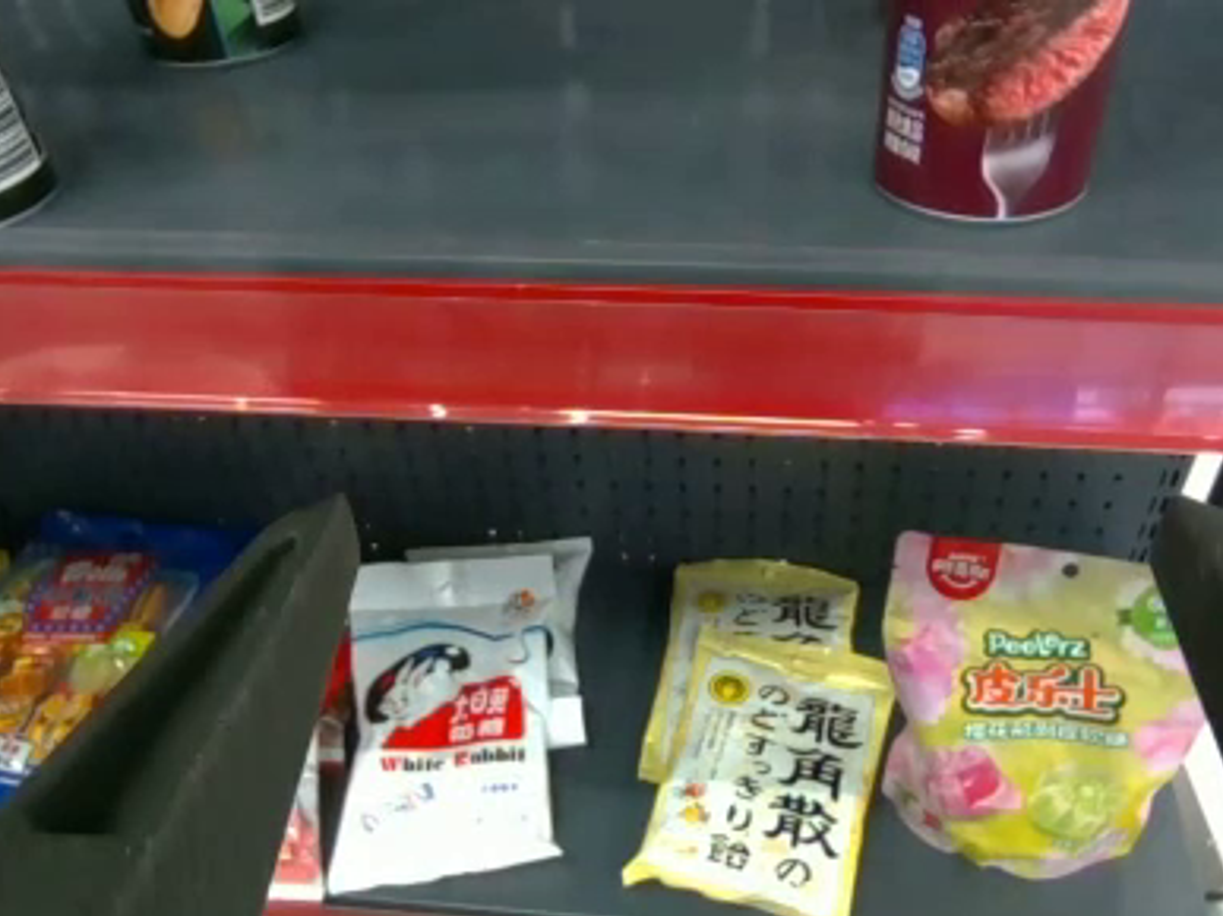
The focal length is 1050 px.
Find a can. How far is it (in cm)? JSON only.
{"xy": [1000, 74], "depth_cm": 27.9}
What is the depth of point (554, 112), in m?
0.385
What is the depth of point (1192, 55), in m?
0.407
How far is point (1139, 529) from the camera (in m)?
0.746
